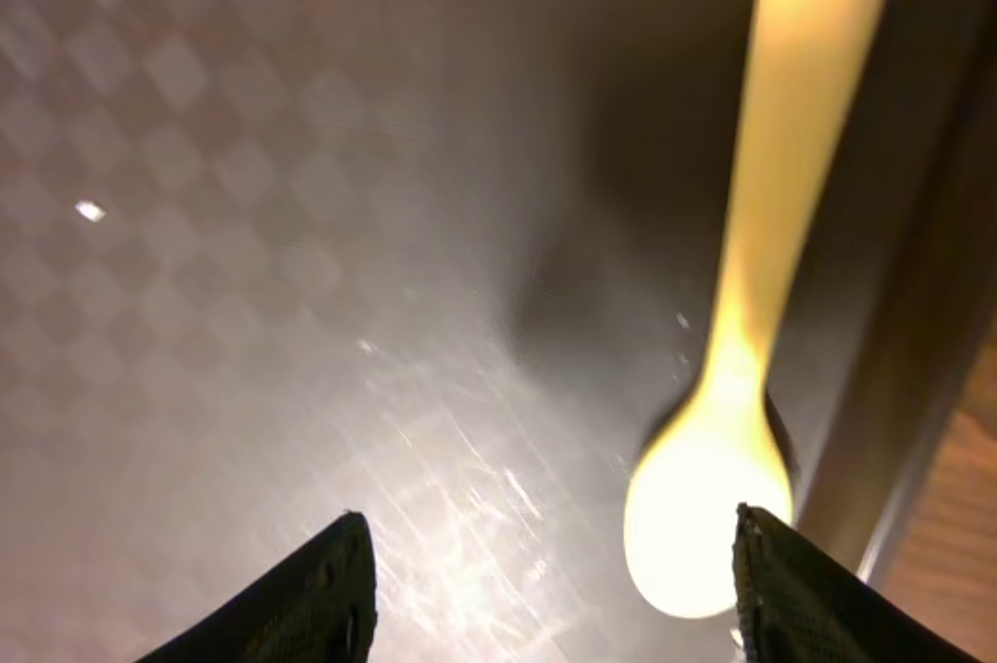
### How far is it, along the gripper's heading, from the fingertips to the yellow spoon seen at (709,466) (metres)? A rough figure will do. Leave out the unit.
0.04

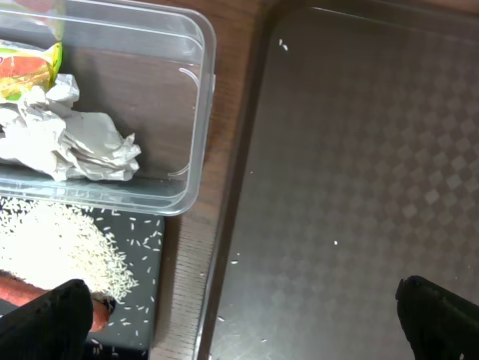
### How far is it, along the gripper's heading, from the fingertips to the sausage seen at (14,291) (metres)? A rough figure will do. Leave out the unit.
0.16

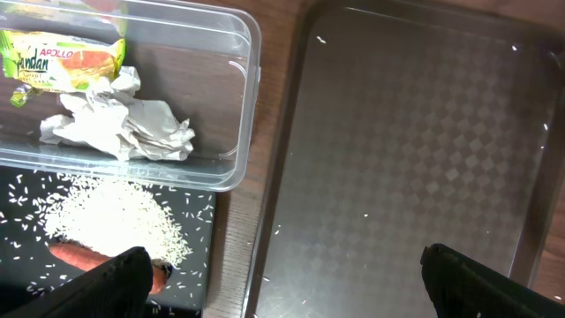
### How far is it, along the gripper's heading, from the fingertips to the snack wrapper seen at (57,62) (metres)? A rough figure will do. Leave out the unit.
0.22

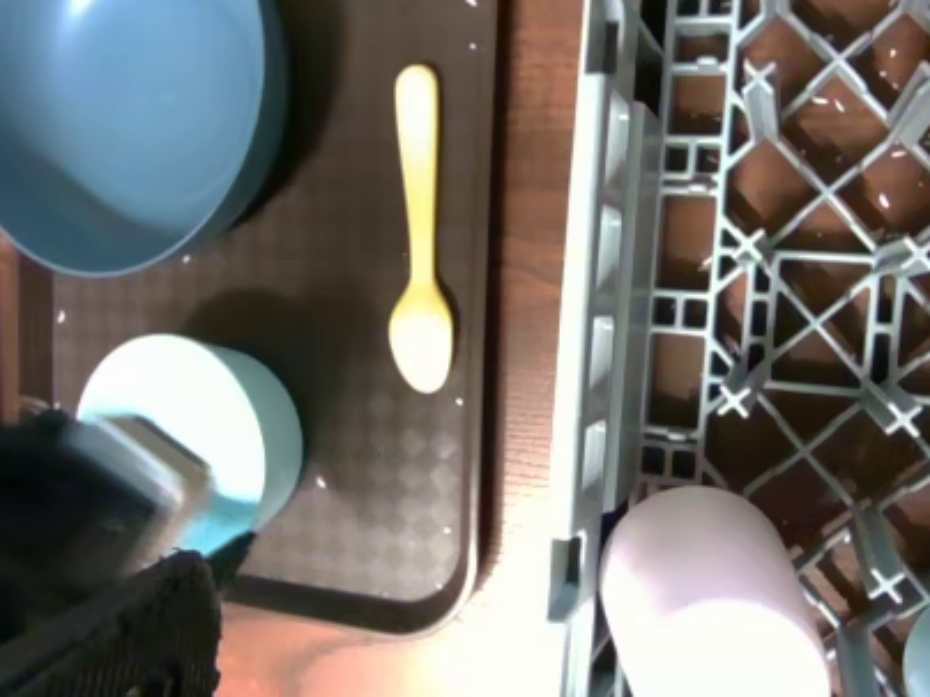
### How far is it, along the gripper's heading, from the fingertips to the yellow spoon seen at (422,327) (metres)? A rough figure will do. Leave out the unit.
0.27

